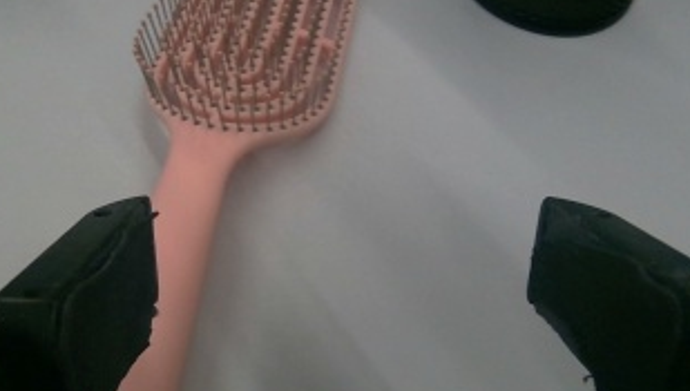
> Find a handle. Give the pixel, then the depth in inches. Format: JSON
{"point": [188, 246], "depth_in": 5.4}
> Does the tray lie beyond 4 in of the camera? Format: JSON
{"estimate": null}
